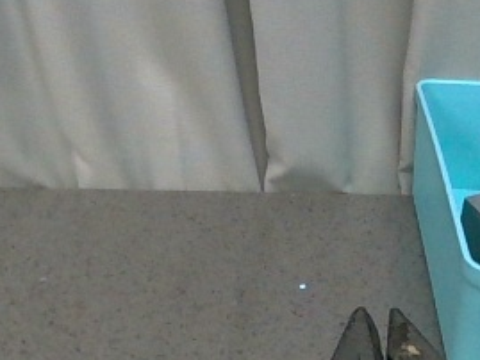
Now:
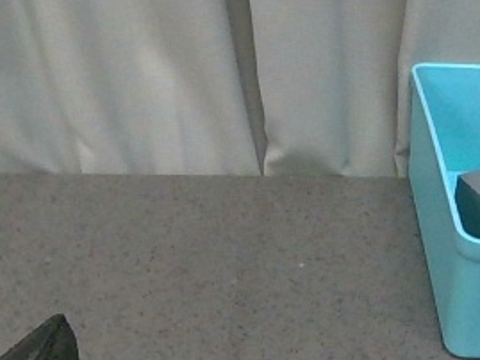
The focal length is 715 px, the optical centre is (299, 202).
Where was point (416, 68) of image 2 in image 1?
[421, 84]
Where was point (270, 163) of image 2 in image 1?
[271, 179]
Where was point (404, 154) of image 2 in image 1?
[407, 171]
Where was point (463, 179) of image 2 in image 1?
[469, 201]
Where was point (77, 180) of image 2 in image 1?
[74, 196]
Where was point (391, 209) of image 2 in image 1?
[394, 228]
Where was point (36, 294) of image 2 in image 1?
[30, 316]
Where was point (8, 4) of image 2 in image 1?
[4, 16]
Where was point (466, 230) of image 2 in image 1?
[473, 258]
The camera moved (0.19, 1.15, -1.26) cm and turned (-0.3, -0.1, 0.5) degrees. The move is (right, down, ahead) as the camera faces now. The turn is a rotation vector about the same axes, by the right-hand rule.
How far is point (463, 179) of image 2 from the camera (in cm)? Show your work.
In image 1: (469, 201)
Lens distortion: small
Without the rotation = (469, 201) rotated by (0.3, 0.1, -0.5) degrees = (470, 196)
Parallax in y = 196 − 179 = 17 px
Pixels from centre = 196 − 202 = -6 px
Depth = (focal length × move down − pixels from centre × move ahead) ÷ parallax = (715 × 1.15 − (-6) × (-1.26)) ÷ 17 = (822.25 − 7.56) ÷ 17 = 814.69 ÷ 17 = 47.9 cm
